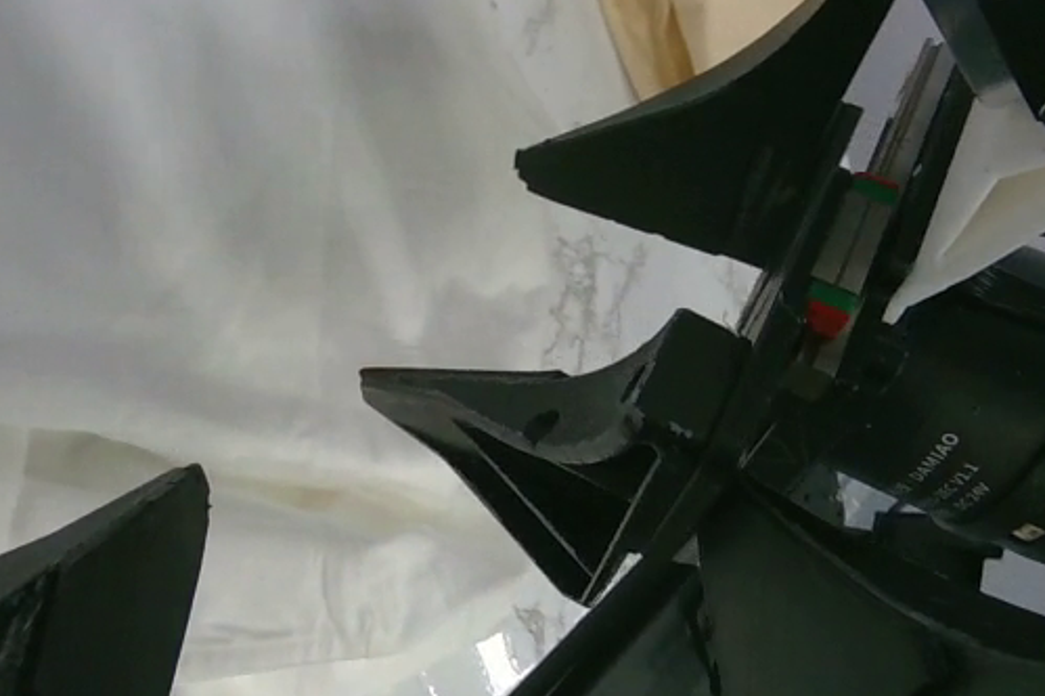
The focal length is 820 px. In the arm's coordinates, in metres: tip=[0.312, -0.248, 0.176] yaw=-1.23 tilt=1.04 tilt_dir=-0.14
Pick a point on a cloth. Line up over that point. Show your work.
Cloth: pixel (122, 175)
Going straight down, the gripper lands at: (164, 433)
Gap right in the image ≈ -0.006 m
Gap up in the image ≈ 0.086 m
Image right, in the arm's axes = (cos(yaw), sin(yaw)) = (cos(-1.23), sin(-1.23)) = (0.334, -0.942)
Image up, in the arm's axes = (-sin(yaw), cos(yaw)) = (0.942, 0.334)
Move = gap right × image right + gap up × image up = -0.006 × (0.334, -0.942) + 0.086 × (0.942, 0.334) = (0.079, 0.034) m
Goal = tip + move = (0.312, -0.248) + (0.079, 0.034) = (0.391, -0.214) m
Distance to move = √(0.079² + 0.034²) = 0.086 m
Lined up before the move (within 0.02 m)? 0.086 ≥ 0.02, so no
